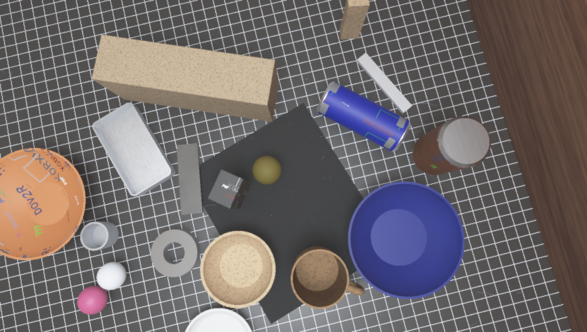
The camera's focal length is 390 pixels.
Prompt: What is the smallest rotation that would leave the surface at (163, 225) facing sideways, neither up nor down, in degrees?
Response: 90

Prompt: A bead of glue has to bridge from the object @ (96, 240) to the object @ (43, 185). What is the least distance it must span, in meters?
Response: 0.007

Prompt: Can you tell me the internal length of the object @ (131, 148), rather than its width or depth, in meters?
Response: 0.129

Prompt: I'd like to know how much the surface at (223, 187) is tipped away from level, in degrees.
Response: 0

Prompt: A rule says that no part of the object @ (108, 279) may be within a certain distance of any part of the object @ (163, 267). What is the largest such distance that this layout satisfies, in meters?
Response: 0.042

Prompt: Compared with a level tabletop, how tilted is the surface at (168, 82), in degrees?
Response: 0

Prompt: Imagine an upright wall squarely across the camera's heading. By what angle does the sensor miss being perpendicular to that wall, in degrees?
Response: 6

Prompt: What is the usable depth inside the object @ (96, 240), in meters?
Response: 0.029

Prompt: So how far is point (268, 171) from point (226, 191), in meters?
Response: 0.075

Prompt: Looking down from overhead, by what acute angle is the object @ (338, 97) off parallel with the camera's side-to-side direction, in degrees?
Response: 29

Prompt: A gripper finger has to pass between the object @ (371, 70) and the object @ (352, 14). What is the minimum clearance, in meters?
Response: 0.029

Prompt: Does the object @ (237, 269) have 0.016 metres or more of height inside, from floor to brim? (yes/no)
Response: yes

